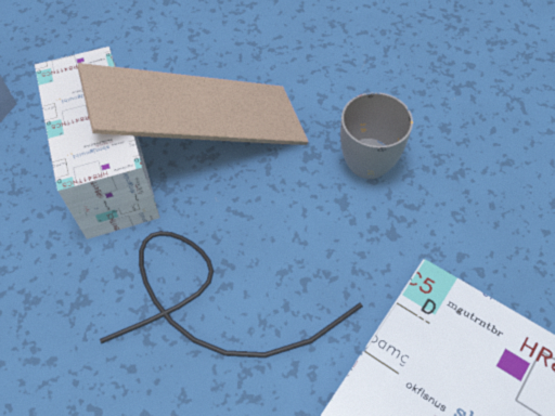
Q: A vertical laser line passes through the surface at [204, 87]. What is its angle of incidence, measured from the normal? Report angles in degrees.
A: 28 deg
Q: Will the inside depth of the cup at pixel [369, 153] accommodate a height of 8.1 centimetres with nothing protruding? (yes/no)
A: No
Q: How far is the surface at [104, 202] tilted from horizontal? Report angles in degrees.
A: 90 deg
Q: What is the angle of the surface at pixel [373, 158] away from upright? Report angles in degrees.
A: 3 deg
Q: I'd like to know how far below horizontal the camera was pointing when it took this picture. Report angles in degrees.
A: 59 deg
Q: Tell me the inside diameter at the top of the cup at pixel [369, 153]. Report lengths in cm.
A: 4.7 centimetres
